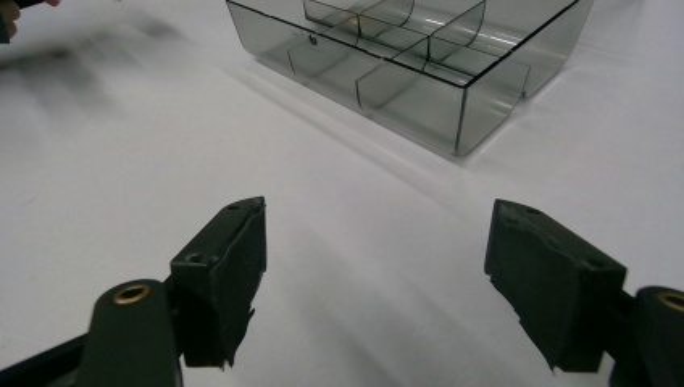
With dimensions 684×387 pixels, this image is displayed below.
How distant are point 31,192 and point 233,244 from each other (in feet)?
0.660

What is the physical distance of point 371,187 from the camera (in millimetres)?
167

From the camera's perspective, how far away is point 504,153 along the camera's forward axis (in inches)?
6.73

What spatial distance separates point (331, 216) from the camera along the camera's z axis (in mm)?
159

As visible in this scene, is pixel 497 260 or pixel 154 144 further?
pixel 154 144

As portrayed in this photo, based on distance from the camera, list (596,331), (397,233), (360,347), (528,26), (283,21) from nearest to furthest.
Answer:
1. (596,331)
2. (360,347)
3. (397,233)
4. (283,21)
5. (528,26)

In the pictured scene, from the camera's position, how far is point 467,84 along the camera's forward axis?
13.5 cm

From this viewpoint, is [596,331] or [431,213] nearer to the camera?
[596,331]

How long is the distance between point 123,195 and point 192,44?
176mm

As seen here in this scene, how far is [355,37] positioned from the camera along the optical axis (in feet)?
0.822

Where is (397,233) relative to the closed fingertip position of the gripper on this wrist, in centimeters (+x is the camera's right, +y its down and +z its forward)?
(1.5, 1.0, 3.6)

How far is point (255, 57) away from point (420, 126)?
16.3cm

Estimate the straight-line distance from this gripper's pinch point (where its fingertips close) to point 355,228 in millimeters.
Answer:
42

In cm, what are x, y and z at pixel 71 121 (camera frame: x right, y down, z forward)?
(-19.0, -5.0, 24.5)

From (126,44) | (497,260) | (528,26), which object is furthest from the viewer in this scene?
(126,44)

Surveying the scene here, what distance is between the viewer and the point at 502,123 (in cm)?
18.5

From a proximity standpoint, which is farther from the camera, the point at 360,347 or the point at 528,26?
the point at 528,26

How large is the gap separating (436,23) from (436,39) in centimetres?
6.6

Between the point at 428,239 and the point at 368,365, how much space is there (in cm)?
5.5

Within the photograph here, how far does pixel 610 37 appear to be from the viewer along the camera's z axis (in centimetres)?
22.5

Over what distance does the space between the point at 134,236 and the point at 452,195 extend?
0.151 meters

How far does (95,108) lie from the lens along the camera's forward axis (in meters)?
0.252

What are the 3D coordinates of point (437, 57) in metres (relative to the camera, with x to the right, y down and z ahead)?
(0.060, -0.085, 0.219)

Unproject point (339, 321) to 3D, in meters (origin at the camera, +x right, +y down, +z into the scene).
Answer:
(-0.001, 0.047, 0.127)

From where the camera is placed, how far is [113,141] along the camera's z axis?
0.222 m

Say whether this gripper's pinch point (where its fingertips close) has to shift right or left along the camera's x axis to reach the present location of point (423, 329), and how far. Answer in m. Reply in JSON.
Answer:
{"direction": "right", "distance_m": 0.020}

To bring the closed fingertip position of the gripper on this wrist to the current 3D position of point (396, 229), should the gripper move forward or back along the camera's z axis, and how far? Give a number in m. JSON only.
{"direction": "forward", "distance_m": 0.038}
